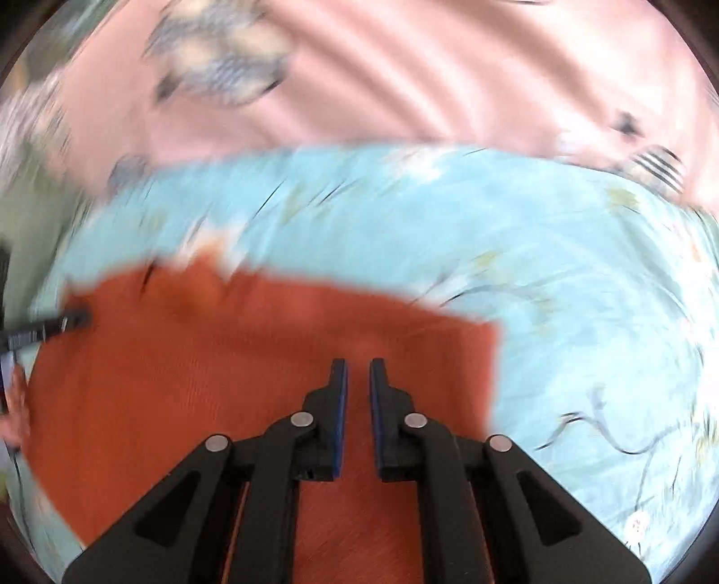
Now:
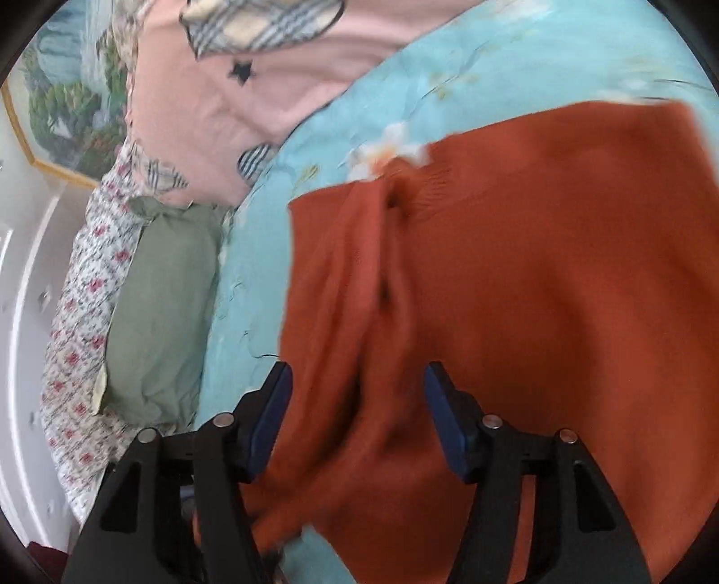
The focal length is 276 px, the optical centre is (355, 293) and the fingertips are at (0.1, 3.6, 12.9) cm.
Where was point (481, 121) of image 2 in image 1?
[299, 260]
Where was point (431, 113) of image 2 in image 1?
[270, 229]
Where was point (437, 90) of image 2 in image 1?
[290, 207]
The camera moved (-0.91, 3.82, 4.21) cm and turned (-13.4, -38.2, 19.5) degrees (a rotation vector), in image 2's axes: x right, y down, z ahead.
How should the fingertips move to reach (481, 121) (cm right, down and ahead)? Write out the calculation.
Match in image 1: (299, 260)
Lens distortion: too large to triangulate
Estimated depth ≈ 15.6 cm
Right of the camera ≈ 9.1 cm
Down from the camera ≈ -12.6 cm
Offset = (right, down, depth) - fingertips = (9.1, -12.6, 15.6) - (0.1, 3.6, 12.9) = (9.0, -16.2, 2.7) cm
Is that point where the fingertips would close? no
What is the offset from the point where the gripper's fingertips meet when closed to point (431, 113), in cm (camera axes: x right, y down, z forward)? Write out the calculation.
Match in image 1: (270, 229)
Lens distortion: too large to triangulate
Estimated depth ≈ 19.8 cm
Right of the camera ≈ 6.7 cm
Down from the camera ≈ -15.8 cm
Offset = (right, down, depth) - fingertips = (6.7, -15.8, 19.8) - (0.1, 3.6, 12.9) = (6.6, -19.4, 6.9) cm
Is that point where the fingertips would close? no
